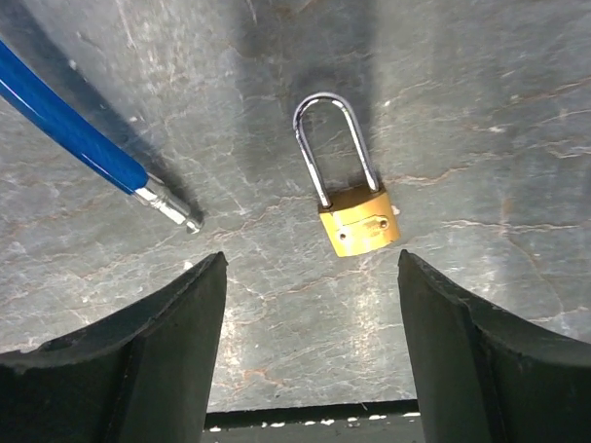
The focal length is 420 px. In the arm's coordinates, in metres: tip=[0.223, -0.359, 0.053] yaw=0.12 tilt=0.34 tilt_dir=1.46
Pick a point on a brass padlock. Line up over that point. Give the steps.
Brass padlock: pixel (358, 219)
Going straight down, the gripper lands at: (305, 204)
Error right in the picture ~ 0.021 m
Error up in the picture ~ -0.001 m
Picture right, in the arm's axes = (cos(yaw), sin(yaw)) = (cos(0.12), sin(0.12)) = (0.993, 0.120)
Picture up, in the arm's axes = (-sin(yaw), cos(yaw)) = (-0.120, 0.993)
Move = error right * picture right + error up * picture up = 0.021 * (0.993, 0.120) + (-0.001) * (-0.120, 0.993) = (0.021, 0.002) m
Goal = tip + move = (0.223, -0.359) + (0.021, 0.002) = (0.244, -0.357) m
Length of the move = sqrt(0.021**2 + 0.002**2) = 0.021 m
Lined up already (within 0.02 m)? 0.021 >= 0.02, so no
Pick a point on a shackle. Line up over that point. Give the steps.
Shackle: pixel (324, 96)
Going straight down, the gripper lands at: (305, 204)
Error right in the picture ~ 0.008 m
Error up in the picture ~ 0.047 m
Picture right, in the arm's axes = (cos(yaw), sin(yaw)) = (cos(0.12), sin(0.12)) = (0.993, 0.120)
Picture up, in the arm's axes = (-sin(yaw), cos(yaw)) = (-0.120, 0.993)
Move = error right * picture right + error up * picture up = 0.008 * (0.993, 0.120) + 0.047 * (-0.120, 0.993) = (0.002, 0.048) m
Goal = tip + move = (0.223, -0.359) + (0.002, 0.048) = (0.225, -0.311) m
Length of the move = sqrt(0.002**2 + 0.048**2) = 0.048 m
Lined up already (within 0.02 m)? 0.048 >= 0.02, so no
